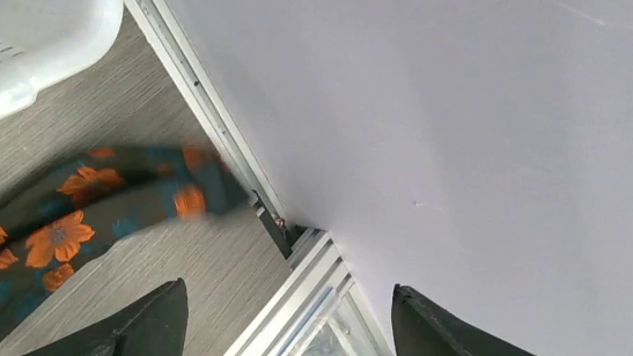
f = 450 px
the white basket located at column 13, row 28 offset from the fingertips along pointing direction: 5.1 in
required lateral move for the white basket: left
